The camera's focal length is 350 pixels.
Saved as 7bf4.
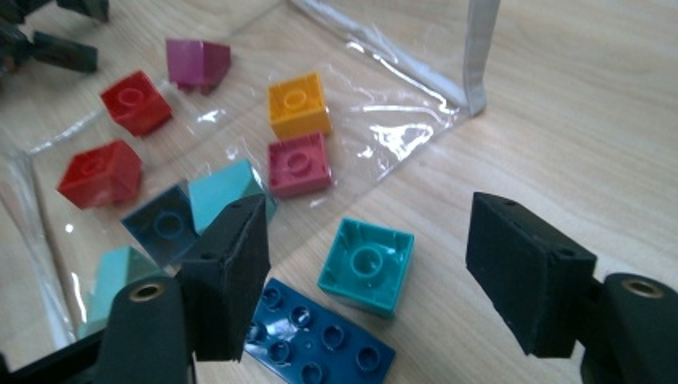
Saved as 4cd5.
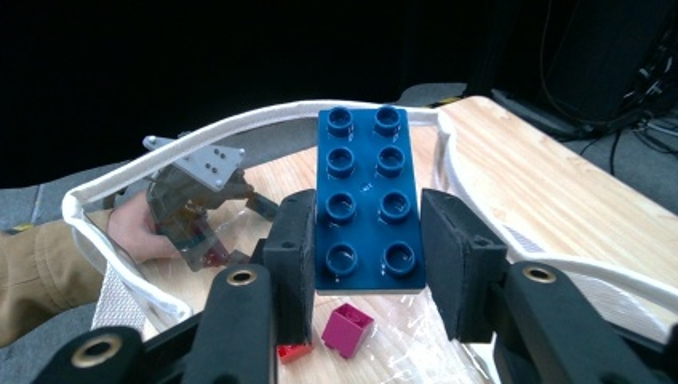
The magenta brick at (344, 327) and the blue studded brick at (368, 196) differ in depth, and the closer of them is the blue studded brick.
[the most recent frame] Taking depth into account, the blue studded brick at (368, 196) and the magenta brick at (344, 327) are 8.1 inches apart.
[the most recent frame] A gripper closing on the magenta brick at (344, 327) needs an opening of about 1.4 inches.
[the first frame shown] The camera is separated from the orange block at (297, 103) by 7.9 inches.
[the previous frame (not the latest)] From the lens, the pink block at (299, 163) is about 7.4 inches away.
